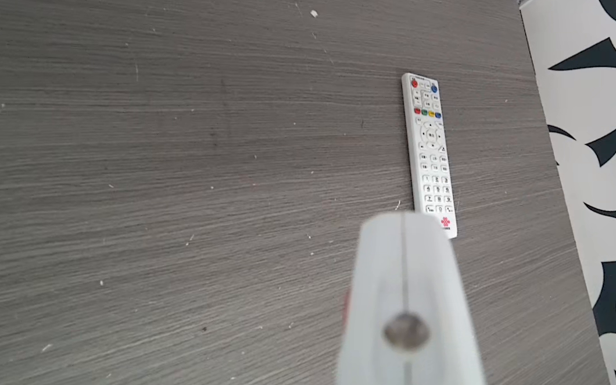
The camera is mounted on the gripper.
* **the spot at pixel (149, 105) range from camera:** 13.5 inches
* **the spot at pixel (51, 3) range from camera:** 13.1 inches
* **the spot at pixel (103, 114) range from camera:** 13.0 inches
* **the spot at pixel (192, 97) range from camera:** 14.1 inches
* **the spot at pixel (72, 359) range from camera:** 11.7 inches
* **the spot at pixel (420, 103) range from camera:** 17.1 inches
